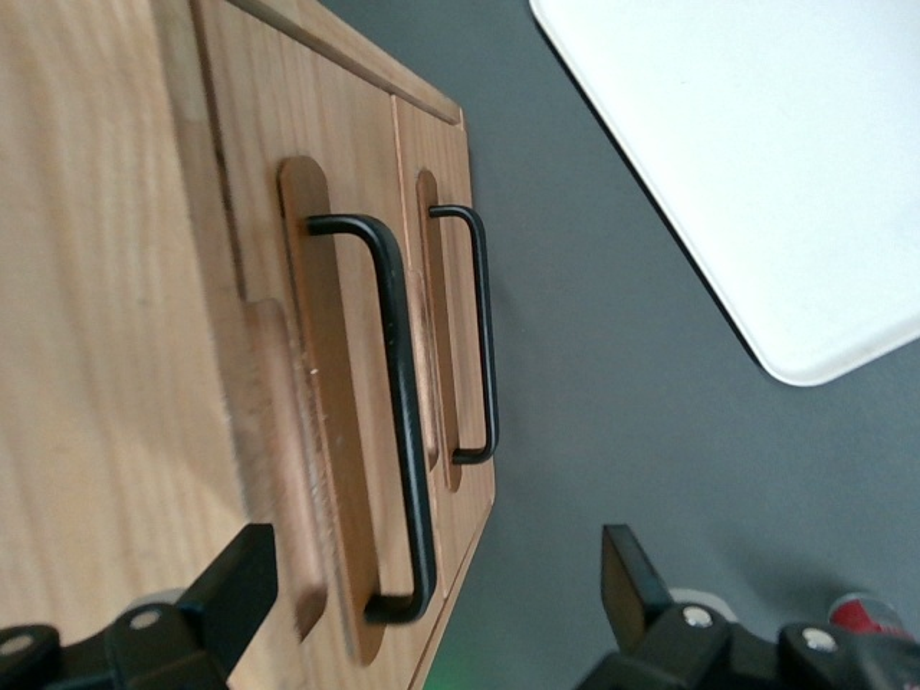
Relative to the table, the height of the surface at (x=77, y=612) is 342 mm.
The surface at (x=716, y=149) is 0 mm above the table.
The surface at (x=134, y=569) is 343 mm above the table.
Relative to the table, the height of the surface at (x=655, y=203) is 0 mm.
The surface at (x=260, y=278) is 315 mm above the table.
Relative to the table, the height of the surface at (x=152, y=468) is 343 mm.
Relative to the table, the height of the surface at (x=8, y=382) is 339 mm.
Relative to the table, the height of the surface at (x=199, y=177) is 335 mm.
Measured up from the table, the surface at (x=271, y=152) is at 298 mm.
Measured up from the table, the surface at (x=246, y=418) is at 335 mm.
